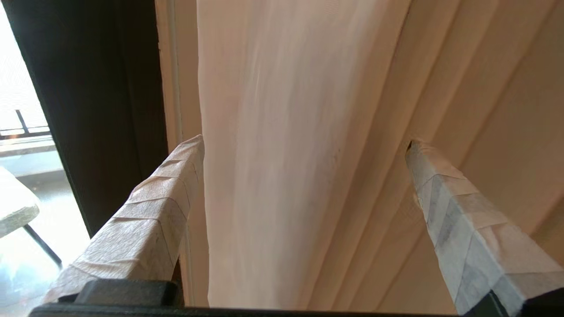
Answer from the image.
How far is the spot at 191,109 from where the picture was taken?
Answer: The camera is 14.9 inches from the spot at 191,109.
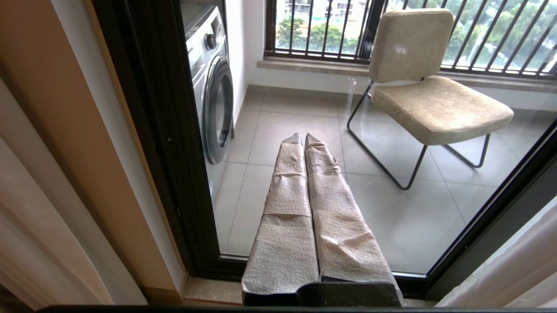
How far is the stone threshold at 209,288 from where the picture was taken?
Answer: The camera is 45.1 inches from the stone threshold at 209,288.
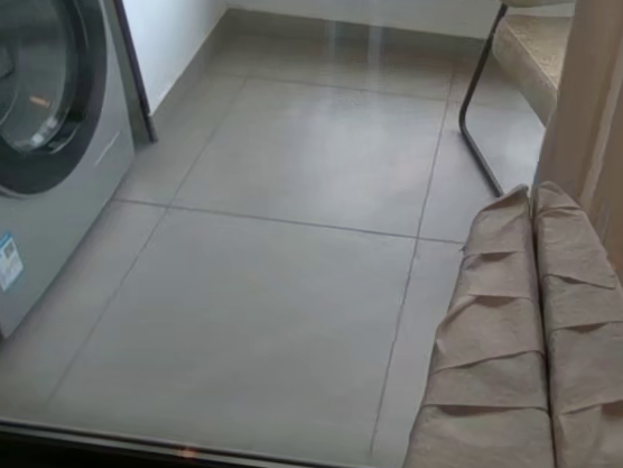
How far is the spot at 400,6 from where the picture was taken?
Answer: The camera is 87.4 inches from the spot at 400,6.
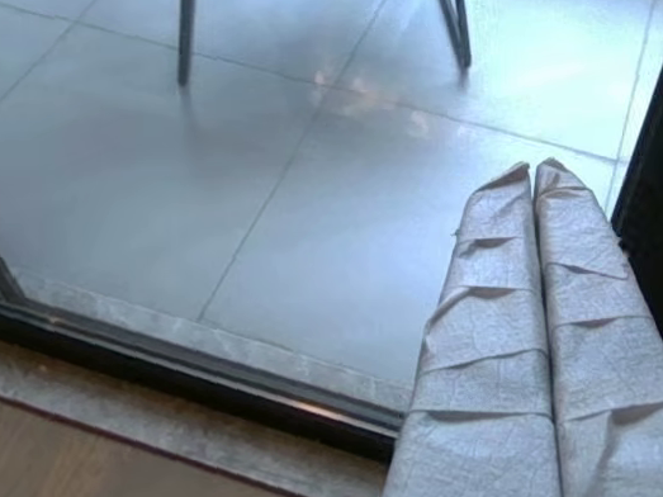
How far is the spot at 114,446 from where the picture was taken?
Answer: The camera is 49.4 inches from the spot at 114,446.
